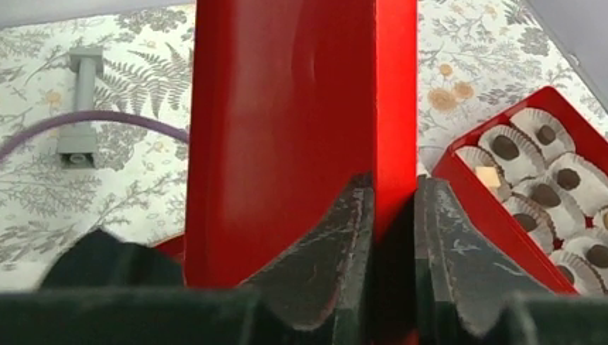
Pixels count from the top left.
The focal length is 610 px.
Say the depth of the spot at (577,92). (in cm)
83.7 cm

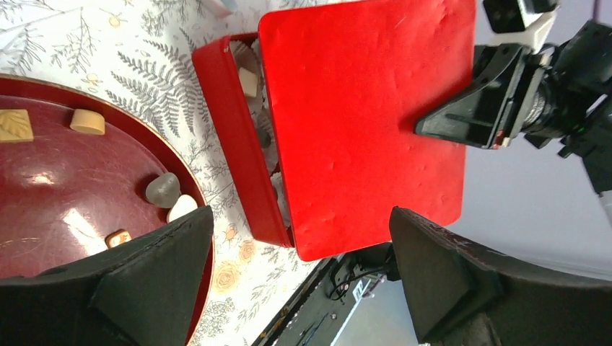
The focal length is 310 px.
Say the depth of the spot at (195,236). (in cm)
12.4 cm

